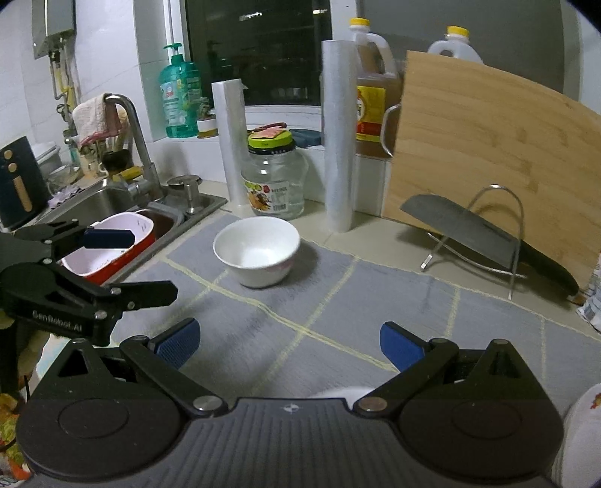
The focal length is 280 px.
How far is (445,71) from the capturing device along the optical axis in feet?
0.881

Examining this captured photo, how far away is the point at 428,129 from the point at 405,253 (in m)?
0.186

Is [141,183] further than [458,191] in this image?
Yes

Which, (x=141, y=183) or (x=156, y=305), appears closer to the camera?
(x=156, y=305)

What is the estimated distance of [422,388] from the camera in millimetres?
62

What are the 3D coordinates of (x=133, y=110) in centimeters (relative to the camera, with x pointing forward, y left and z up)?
(48.8, 34.9, 32.2)

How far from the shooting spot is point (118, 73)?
612mm

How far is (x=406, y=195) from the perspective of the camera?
352 mm

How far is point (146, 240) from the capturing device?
0.458 meters

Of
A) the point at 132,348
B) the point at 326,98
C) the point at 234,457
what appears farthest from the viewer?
the point at 326,98

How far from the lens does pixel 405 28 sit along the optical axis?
0.338 m

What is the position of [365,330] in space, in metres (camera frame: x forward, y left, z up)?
(0.296, -0.084, -0.083)

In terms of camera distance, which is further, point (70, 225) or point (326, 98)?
point (326, 98)

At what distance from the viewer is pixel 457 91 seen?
270mm

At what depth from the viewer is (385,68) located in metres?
0.364

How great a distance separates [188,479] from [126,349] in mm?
62

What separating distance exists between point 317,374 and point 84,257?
523mm

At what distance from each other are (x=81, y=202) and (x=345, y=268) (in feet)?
2.902

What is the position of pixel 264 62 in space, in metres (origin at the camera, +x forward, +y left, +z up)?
(0.553, 0.063, 0.466)

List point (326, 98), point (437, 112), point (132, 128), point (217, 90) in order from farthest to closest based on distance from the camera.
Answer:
point (132, 128)
point (217, 90)
point (326, 98)
point (437, 112)

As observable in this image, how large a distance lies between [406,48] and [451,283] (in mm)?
395

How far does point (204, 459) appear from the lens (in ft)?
0.118
